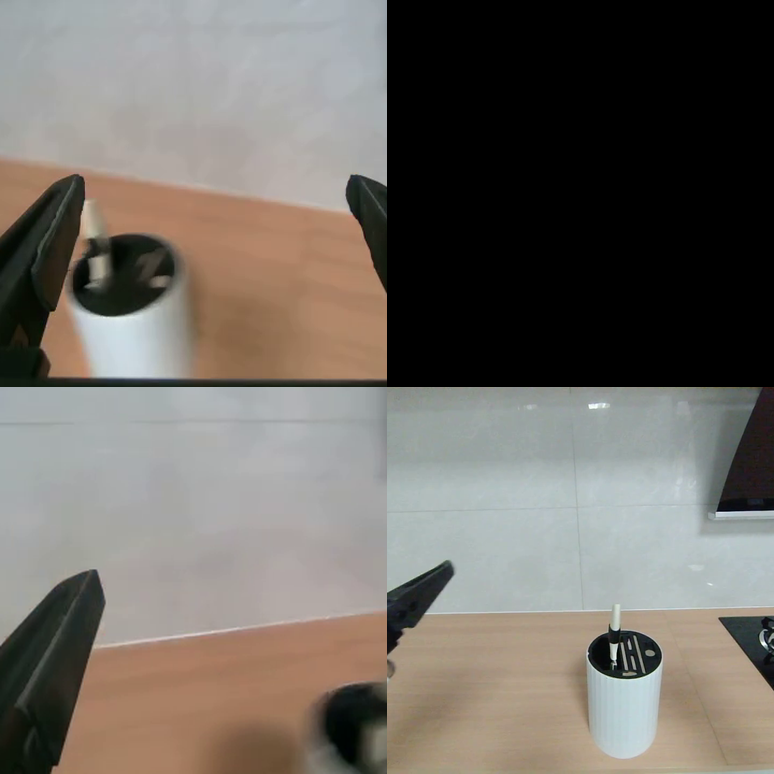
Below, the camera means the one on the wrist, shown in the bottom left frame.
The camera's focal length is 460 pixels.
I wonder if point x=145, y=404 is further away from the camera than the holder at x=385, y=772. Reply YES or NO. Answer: YES
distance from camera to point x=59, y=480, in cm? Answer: around 68cm
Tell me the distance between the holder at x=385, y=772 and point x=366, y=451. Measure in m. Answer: around 0.59m
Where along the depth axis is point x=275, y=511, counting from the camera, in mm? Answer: around 783mm
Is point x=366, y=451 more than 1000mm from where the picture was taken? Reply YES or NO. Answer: NO
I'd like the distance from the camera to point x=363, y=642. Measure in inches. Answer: around 33in
